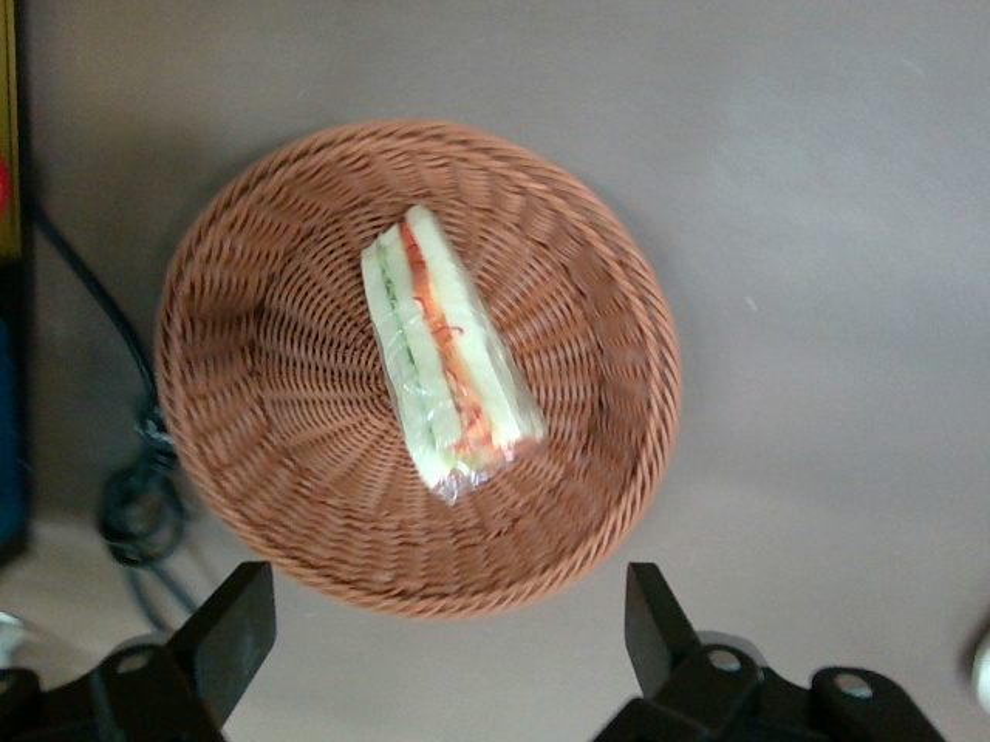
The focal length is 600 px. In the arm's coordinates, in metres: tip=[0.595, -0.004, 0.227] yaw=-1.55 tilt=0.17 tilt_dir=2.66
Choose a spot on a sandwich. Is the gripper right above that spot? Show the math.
Sandwich: pixel (450, 356)
Where the gripper would land: (487, 431)
Error right in the picture ≈ -0.018 m
Error up in the picture ≈ 0.025 m
Picture right, in the arm's axes = (cos(yaw), sin(yaw)) = (cos(-1.55), sin(-1.55)) = (0.021, -1.000)
Picture up, in the arm's axes = (-sin(yaw), cos(yaw)) = (1.000, 0.021)
Move = error right × picture right + error up × picture up = -0.018 × (0.021, -1.000) + 0.025 × (1.000, 0.021) = (0.025, 0.019) m
Goal = tip + move = (0.595, -0.004) + (0.025, 0.019) = (0.620, 0.015) m
Distance to move = √(0.025² + 0.019²) = 0.031 m
Lined up (within 0.02 m)? 0.031 ≥ 0.02, so no
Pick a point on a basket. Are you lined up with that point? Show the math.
Basket: pixel (280, 449)
Where the gripper would land: (487, 431)
Error right in the picture ≈ -0.148 m
Error up in the picture ≈ -0.065 m
Picture right, in the arm's axes = (cos(yaw), sin(yaw)) = (cos(-1.55), sin(-1.55)) = (0.021, -1.000)
Picture up, in the arm's axes = (-sin(yaw), cos(yaw)) = (1.000, 0.021)
Move = error right × picture right + error up × picture up = -0.148 × (0.021, -1.000) + (-0.065) × (1.000, 0.021) = (-0.068, 0.147) m
Goal = tip + move = (0.595, -0.004) + (-0.068, 0.147) = (0.527, 0.143) m
Distance to move = √((-0.068)² + 0.147²) = 0.162 m
Lined up (within 0.02 m)? 0.162 ≥ 0.02, so no
